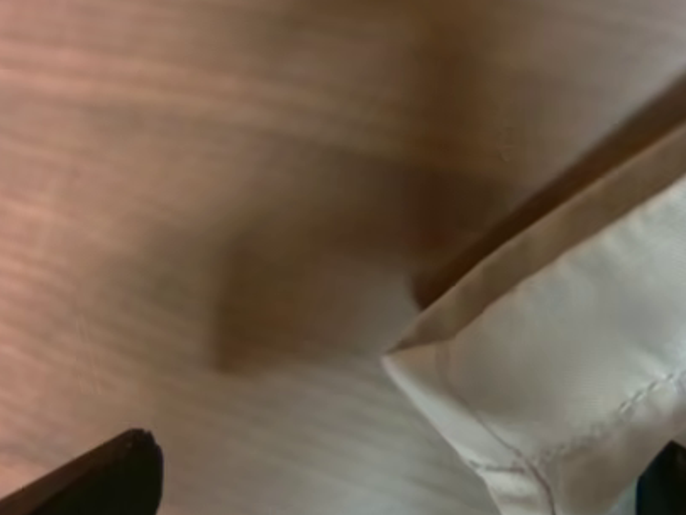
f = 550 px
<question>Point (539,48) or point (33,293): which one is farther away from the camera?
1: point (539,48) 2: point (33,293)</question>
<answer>2</answer>
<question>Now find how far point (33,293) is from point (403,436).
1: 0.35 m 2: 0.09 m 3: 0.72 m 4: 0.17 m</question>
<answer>2</answer>
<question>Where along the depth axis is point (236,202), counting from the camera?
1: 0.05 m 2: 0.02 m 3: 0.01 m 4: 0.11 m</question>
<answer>4</answer>
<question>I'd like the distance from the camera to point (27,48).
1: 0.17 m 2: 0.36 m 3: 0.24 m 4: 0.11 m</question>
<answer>4</answer>
